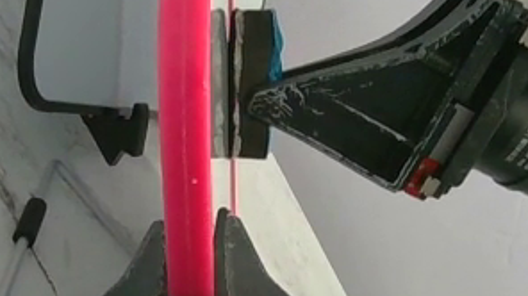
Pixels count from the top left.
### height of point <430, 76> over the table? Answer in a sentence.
Its height is 7.6 in.

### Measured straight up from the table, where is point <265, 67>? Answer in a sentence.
It's 5.0 in up.

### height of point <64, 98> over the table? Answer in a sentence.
Its height is 1.6 in.

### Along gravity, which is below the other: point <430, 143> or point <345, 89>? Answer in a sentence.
It's point <345, 89>.

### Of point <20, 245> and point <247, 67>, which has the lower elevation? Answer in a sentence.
It's point <20, 245>.

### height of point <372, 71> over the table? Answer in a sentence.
It's 6.7 in up.

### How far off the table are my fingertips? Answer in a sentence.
I'd estimate 5.3 in.

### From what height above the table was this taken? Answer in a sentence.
The camera is at 7.5 in.

